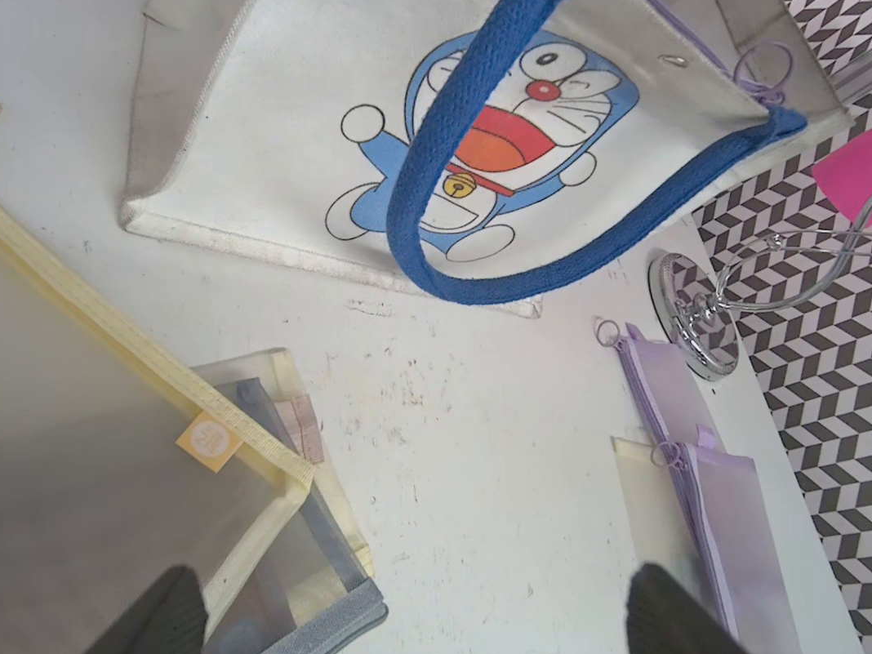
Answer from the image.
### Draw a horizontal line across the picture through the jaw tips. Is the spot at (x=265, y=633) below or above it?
Below

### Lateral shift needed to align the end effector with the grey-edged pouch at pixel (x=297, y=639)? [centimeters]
left by 3.0

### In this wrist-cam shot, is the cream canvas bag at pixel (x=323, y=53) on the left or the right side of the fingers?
left

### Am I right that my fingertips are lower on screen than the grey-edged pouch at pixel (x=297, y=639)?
Nope

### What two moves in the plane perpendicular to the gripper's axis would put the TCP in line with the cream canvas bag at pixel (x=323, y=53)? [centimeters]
left by 2.0, up by 5.8

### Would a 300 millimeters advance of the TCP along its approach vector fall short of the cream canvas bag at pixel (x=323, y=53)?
Nope

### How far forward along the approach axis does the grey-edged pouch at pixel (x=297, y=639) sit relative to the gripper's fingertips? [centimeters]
6.9

